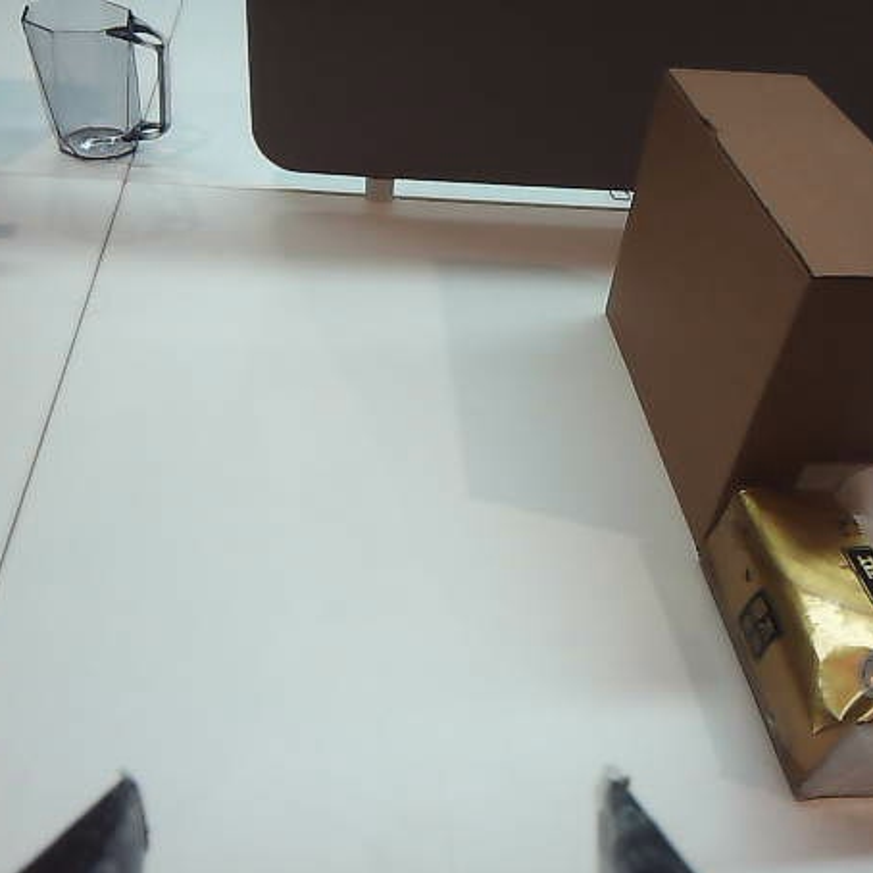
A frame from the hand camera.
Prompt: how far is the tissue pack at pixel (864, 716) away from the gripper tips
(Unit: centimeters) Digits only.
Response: 31.2

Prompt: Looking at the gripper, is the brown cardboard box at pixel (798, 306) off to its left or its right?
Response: right

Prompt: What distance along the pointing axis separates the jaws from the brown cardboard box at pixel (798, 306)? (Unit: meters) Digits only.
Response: 0.298

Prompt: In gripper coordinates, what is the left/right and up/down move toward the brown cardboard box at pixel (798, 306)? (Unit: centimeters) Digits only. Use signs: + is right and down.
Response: 15.4, 4.4

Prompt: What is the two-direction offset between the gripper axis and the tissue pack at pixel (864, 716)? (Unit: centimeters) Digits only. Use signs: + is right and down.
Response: 17.0, 17.7

